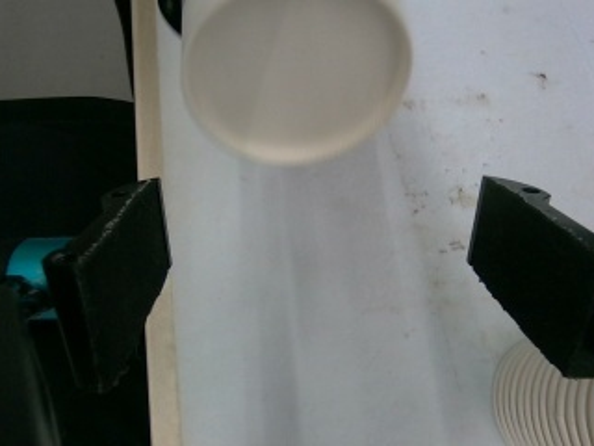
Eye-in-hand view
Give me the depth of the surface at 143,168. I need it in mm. Maybe 235 mm.
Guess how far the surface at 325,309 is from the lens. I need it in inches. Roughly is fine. Looks like 9 in.
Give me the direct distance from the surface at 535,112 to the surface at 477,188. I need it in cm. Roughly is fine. I get 8 cm.
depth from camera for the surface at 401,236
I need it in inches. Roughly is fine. It's about 9 in away.
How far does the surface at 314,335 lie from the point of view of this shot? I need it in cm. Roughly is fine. Maybe 21 cm.
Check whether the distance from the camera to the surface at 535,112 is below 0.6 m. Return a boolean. True
